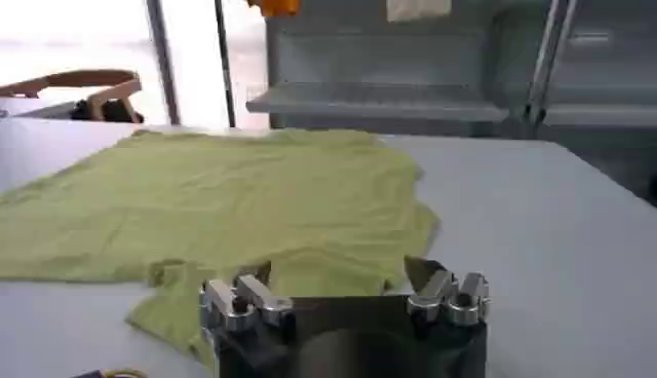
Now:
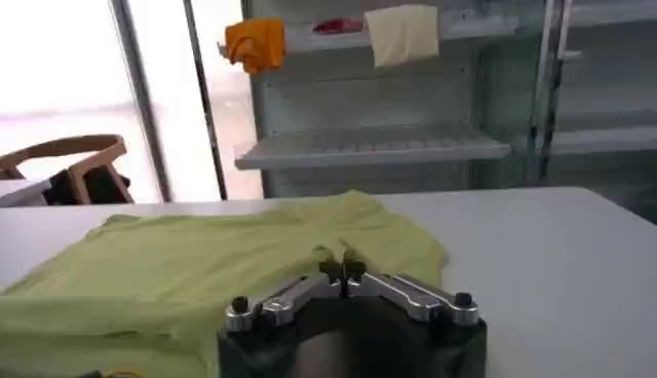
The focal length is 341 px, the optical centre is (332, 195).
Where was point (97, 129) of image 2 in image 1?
[112, 64]
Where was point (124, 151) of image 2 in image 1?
[139, 88]
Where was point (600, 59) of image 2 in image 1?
[613, 34]
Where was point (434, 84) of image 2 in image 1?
[446, 46]
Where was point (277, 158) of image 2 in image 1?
[287, 104]
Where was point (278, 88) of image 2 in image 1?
[293, 37]
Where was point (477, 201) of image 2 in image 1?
[459, 145]
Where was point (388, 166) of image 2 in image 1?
[392, 124]
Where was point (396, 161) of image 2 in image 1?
[399, 116]
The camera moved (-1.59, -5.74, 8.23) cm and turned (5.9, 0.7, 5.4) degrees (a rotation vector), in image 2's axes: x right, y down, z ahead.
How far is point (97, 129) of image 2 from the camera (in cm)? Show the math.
In image 1: (112, 64)
Lens distortion: small
With the camera's turn undone = (112, 64) rotated by (-5.9, -0.7, -5.4) degrees = (103, 123)
Parallax in x = 103 − 97 = 6 px, too small to triangulate
Depth ≈ 188.9 cm
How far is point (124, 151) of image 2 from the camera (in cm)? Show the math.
In image 1: (139, 88)
Lens distortion: small
With the camera's turn undone = (139, 88) rotated by (-5.9, -0.7, -5.4) degrees = (131, 143)
Parallax in y = 143 − 151 = -8 px, too small to triangulate
Depth ≈ 166.4 cm
